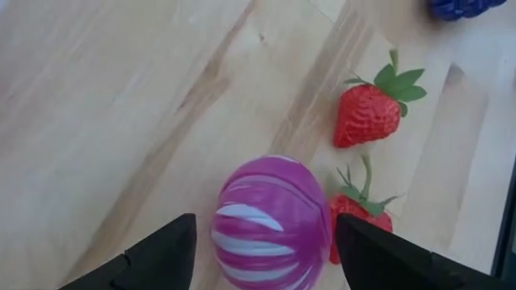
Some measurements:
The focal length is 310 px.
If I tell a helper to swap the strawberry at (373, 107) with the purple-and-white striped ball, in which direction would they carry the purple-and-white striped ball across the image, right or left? Right
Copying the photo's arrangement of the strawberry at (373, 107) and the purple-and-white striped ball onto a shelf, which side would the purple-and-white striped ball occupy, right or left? Left
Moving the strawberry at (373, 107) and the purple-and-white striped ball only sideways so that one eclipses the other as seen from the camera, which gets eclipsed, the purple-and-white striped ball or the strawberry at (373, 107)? The strawberry
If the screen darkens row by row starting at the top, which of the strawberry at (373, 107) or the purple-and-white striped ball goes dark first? The strawberry
